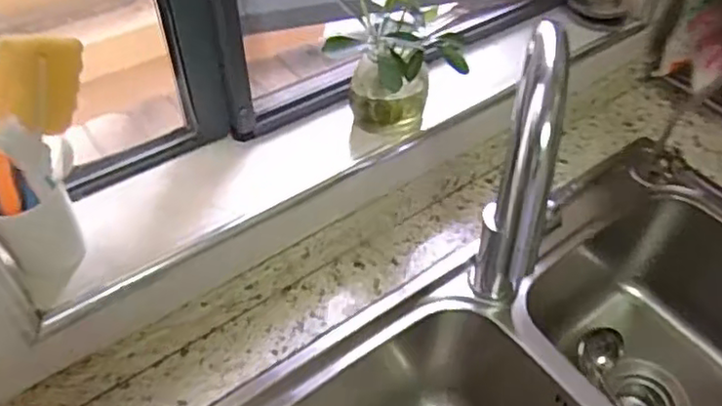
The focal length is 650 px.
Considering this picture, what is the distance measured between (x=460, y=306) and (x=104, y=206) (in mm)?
366

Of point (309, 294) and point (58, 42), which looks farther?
point (309, 294)

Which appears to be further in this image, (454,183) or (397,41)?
(454,183)

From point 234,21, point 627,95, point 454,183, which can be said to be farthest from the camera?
point 627,95

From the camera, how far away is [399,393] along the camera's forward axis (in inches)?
30.17

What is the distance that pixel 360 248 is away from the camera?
0.73 meters

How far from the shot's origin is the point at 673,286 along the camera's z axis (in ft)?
2.79

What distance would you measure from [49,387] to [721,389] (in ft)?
2.51

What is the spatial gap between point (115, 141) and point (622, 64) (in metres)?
0.68

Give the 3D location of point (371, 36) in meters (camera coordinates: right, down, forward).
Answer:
(0.010, -0.164, 0.637)

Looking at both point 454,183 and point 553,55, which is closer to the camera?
point 553,55

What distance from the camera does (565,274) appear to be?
3.046ft

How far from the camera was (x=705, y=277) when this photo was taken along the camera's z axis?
2.667 ft

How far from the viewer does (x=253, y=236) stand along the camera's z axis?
0.69 metres

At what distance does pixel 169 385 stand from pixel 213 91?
0.921 ft

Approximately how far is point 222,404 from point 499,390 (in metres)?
0.41

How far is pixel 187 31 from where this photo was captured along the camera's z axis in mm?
595

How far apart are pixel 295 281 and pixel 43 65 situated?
335mm

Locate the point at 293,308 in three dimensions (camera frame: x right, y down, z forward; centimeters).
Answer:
(-6.9, 10.9, 68.0)

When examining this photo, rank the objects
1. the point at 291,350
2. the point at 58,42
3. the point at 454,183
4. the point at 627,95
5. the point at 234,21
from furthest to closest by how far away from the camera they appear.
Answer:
the point at 627,95
the point at 454,183
the point at 291,350
the point at 234,21
the point at 58,42

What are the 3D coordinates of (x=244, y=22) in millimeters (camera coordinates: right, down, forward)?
(-112, -175, 636)

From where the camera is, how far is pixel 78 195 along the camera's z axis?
2.040 feet

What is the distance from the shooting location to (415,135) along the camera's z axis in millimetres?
708
